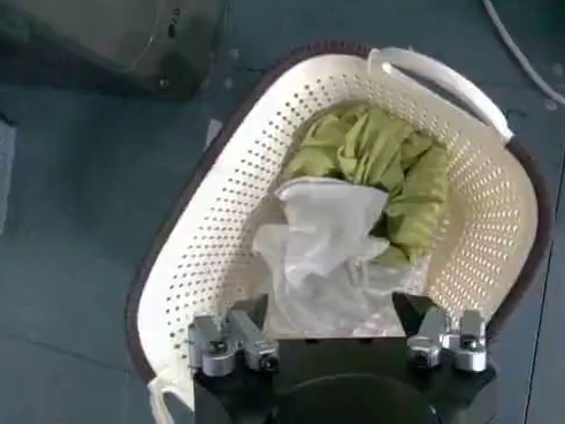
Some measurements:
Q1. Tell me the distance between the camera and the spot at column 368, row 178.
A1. 48.5 cm

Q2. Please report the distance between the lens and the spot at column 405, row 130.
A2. 46.5 cm

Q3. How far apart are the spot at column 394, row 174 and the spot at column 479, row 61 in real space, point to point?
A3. 25.8 cm

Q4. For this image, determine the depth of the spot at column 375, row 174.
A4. 48.1 cm

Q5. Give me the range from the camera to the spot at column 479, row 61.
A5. 56.1 cm

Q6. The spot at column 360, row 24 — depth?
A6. 62.6 cm

